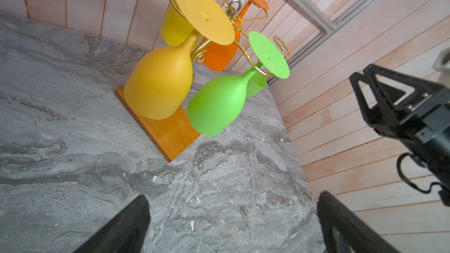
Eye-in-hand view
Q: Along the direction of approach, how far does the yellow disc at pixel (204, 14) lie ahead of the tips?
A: roughly 13.9 centimetres
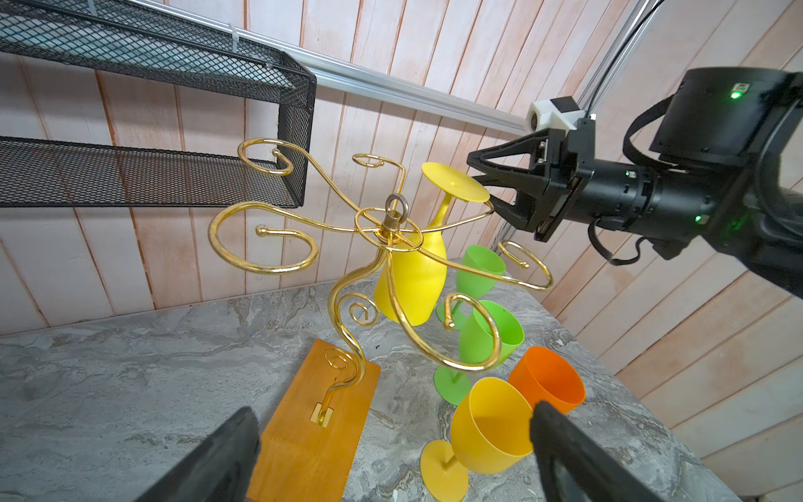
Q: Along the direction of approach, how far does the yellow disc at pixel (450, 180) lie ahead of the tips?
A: roughly 21.7 centimetres
